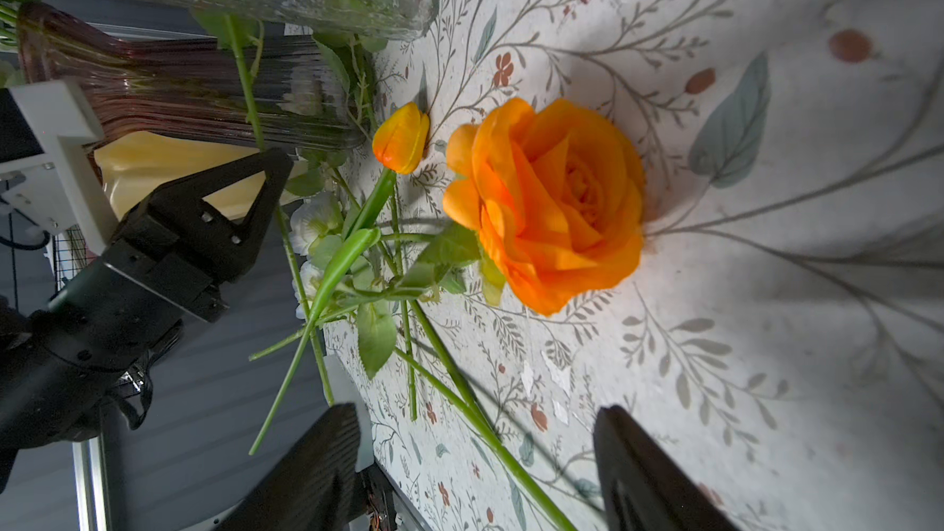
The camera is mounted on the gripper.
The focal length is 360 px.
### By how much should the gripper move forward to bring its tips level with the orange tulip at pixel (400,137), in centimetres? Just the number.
17.3

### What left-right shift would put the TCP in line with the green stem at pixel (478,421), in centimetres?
0.2 to the left

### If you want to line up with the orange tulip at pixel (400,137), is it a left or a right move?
left

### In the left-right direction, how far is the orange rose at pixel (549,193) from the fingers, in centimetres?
2.0 to the right

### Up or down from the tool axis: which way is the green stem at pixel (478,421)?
down

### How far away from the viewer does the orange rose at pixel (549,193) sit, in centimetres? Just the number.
10.8

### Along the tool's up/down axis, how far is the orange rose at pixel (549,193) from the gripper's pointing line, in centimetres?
4.6 up

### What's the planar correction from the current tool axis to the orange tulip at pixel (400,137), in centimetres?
5.5 to the left / 2.6 up

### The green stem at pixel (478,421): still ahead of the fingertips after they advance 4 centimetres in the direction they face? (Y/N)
Y

